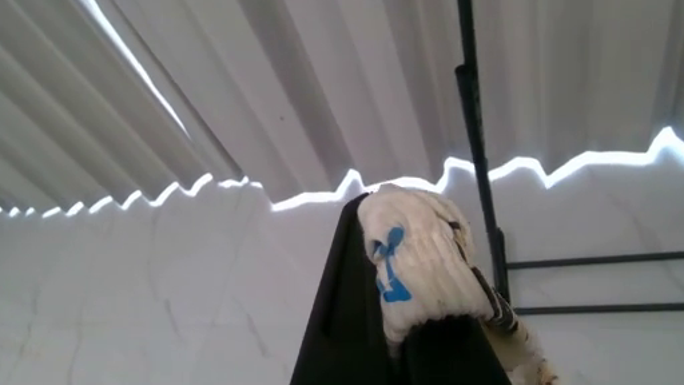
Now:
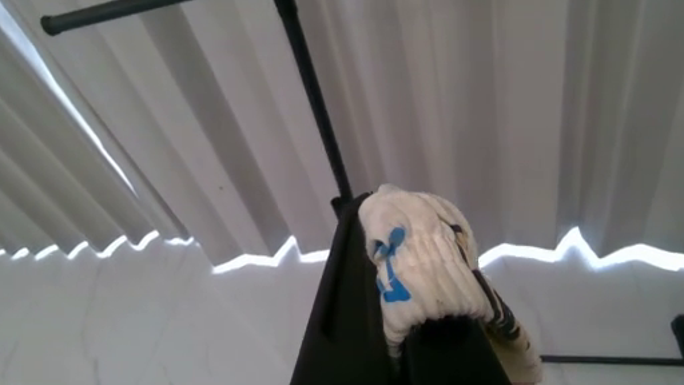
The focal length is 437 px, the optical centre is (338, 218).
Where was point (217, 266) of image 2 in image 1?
[276, 204]
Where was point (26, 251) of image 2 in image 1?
[80, 206]
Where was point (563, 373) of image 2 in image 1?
[669, 270]
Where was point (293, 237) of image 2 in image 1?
[354, 170]
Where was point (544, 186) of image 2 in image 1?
[640, 77]
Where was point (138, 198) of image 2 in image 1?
[189, 138]
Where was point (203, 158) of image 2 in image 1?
[265, 81]
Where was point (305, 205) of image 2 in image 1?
[371, 126]
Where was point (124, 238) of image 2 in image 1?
[177, 184]
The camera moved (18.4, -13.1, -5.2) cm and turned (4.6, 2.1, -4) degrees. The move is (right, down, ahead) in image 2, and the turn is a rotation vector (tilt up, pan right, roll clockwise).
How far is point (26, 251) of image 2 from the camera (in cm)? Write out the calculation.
In image 1: (80, 206)
Lens distortion: small
Corrected for the turn = (80, 206) rotated by (-4.6, -2.1, 4) degrees = (58, 222)
Disparity in x = 58 - 26 = 32 px
Pixels from centre = 58 - 338 = -280 px
Depth = (focal length · move right - pixels from centre · move ahead) / disparity = (437 · 18.4 - (-280) · (-5.2)) / 32 = (8040.8 - 1456) / 32 = 6584.8 / 32 = 205.8 cm
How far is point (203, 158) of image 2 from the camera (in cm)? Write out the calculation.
In image 1: (265, 81)
Lens distortion: small
Corrected for the turn = (265, 81) rotated by (-4.6, -2.1, 4) degrees = (259, 113)
Disparity in x = 259 - 203 = 56 px
Pixels from centre = 259 - 338 = -79 px
Depth = (focal length · move right - pixels from centre · move ahead) / disparity = (437 · 18.4 - (-79) · (-5.2)) / 56 = (8040.8 - 410.8) / 56 = 7630 / 56 = 136.2 cm
